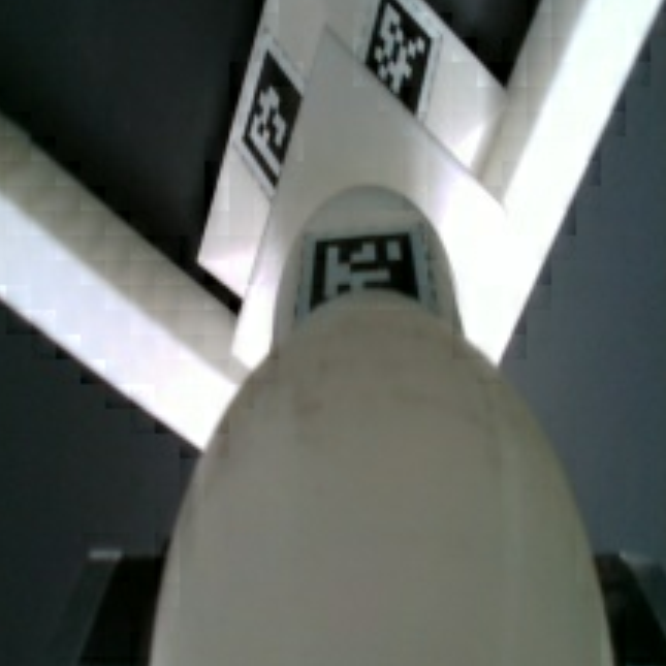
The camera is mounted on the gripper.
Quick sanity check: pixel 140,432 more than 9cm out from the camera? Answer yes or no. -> yes
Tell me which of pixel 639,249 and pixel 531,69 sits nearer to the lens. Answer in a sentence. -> It looks like pixel 531,69 is nearer.
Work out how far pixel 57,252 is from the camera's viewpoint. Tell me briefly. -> Approximately 16.4cm.
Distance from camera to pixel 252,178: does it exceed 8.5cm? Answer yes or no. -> yes
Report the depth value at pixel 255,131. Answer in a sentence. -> Pixel 255,131 sits about 17.5cm away.
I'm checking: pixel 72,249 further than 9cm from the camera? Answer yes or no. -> yes
